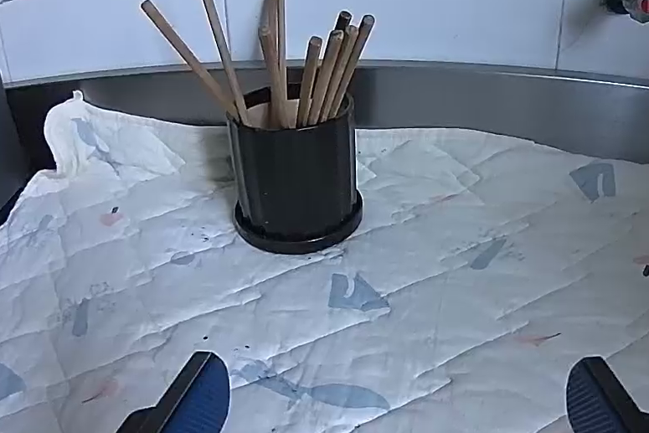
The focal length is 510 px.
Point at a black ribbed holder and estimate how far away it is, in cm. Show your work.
Location: (301, 203)
Edges: (236, 183), (355, 171)
Span in the image = sqrt((355 - 236)^2 + (183 - 171)^2) = 120 px
Actual span ≈ 9.7 cm
Depth = focal length * actual span / span in the image = 510 * 9.7 / 120 = 41.2 cm
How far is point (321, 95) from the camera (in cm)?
33.1
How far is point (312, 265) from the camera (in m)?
0.403
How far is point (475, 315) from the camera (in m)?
0.357
